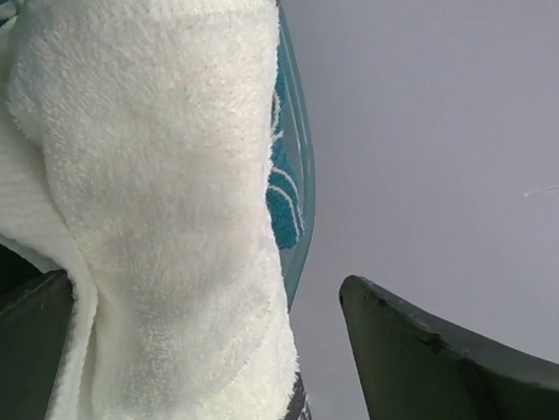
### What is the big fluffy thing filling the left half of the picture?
A white towel

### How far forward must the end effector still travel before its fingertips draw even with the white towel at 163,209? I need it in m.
0.016m

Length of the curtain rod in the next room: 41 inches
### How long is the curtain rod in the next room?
41 inches

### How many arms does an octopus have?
An octopus has eight arms.

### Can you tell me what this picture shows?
A close-up of a fluffy white towel, with a patterned teal cloth and the edge of a teal container behind it, a plain greyish surface to the right, and dark gripper fingers at the bottom.

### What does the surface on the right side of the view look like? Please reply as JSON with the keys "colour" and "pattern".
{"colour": "pale purplish grey", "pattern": "plain"}

